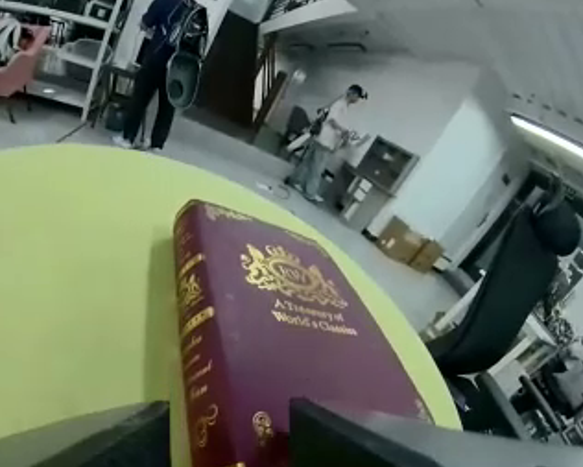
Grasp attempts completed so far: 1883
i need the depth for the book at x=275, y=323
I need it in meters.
0.16 metres
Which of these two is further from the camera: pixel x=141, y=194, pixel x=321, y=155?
Pixel x=321, y=155
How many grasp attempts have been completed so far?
So far, 1883 grasp attempts have been completed.
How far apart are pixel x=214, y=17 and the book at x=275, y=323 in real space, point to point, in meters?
5.75 metres
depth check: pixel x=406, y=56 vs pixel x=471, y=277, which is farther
Pixel x=471, y=277
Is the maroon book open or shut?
The maroon book is shut.
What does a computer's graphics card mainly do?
It mainly processes and renders the images shown on the screen.
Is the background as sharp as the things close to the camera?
No, the background looks softer and blurrier than the nearby objects.
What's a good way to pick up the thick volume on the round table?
Grip it firmly across the spine
